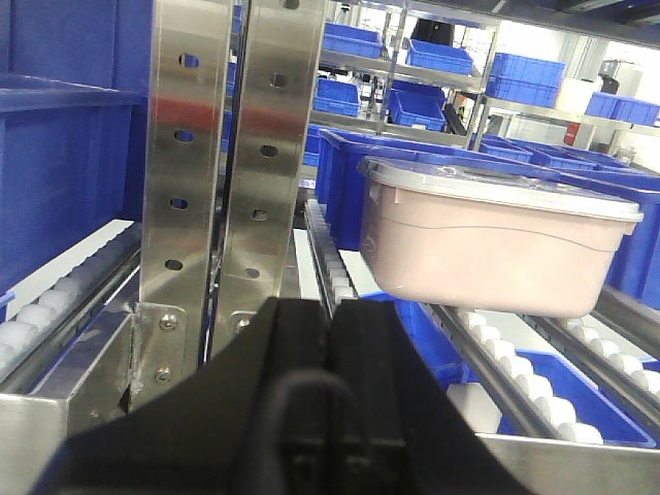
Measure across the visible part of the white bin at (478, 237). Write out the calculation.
True size ~ 29.3 cm
Endpoints: (362, 226), (614, 251)
Apparent size = sqrt((614 - 362)**2 + (251 - 226)**2) = 253 px
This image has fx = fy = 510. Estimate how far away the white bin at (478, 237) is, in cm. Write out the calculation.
Distance = focal length * true size / apparent size = 510 * 29.3 / 253 = 59.1 cm
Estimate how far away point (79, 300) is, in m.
0.410
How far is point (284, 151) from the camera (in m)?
0.365
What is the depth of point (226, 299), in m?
0.417
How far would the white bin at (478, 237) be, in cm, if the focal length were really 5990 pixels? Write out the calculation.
Distance = focal length * true size / apparent size = 5990 * 29.3 / 253 = 693.7 cm
